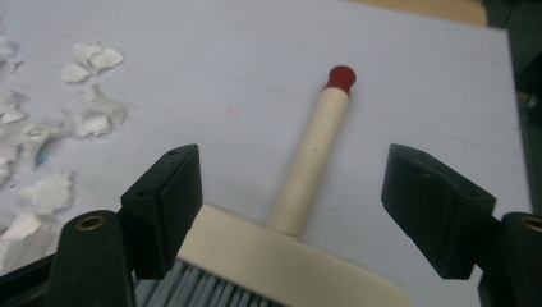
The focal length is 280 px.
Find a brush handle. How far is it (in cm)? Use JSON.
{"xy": [313, 156], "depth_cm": 19.6}
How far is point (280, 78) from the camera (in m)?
0.239
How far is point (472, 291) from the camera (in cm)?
15.9
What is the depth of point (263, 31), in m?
0.270
